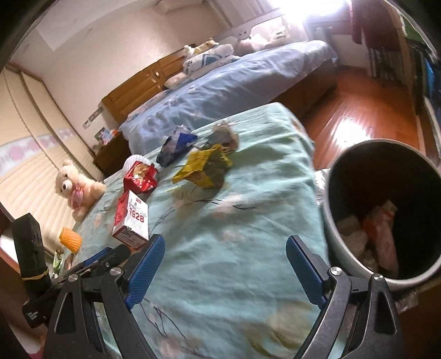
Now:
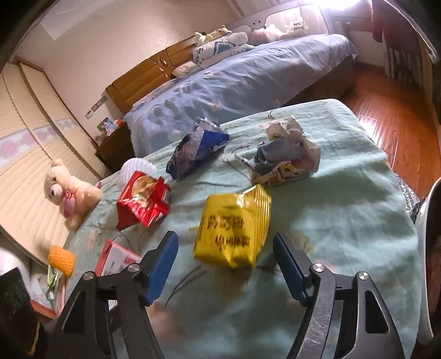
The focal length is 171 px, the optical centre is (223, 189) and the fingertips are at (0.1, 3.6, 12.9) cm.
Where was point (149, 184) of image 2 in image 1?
[144, 169]
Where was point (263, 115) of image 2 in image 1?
[223, 120]
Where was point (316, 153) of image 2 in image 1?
[236, 137]
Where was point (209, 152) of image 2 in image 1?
[184, 147]
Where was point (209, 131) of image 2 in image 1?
[183, 133]
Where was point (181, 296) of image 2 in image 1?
[160, 227]
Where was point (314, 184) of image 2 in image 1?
[237, 156]
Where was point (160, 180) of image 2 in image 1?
[152, 165]
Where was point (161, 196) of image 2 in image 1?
[152, 175]
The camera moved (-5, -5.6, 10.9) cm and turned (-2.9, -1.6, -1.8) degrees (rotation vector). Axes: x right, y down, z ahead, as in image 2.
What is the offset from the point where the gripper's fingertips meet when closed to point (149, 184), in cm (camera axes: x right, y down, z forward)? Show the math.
In image 1: (144, 169)
Lens distortion: too large to triangulate
Depth ≈ 21.0 cm
Right of the camera ≈ -9.8 cm
Down from the camera ≈ -0.6 cm
Offset = (right, down, depth) - fingertips = (-9.8, -0.6, 21.0) - (0.1, 3.6, 12.9) = (-9.9, -4.2, 8.1) cm
Is that point where the fingertips would close? no
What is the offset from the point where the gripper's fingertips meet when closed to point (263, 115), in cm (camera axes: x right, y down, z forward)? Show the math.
In image 1: (223, 120)
Lens distortion: too large to triangulate
Depth ≈ 25.7 cm
Right of the camera ≈ 6.5 cm
Down from the camera ≈ -12.2 cm
Offset = (right, down, depth) - fingertips = (6.5, -12.2, 25.7) - (0.1, 3.6, 12.9) = (6.4, -15.8, 12.8) cm
Is that point where the fingertips would close? no
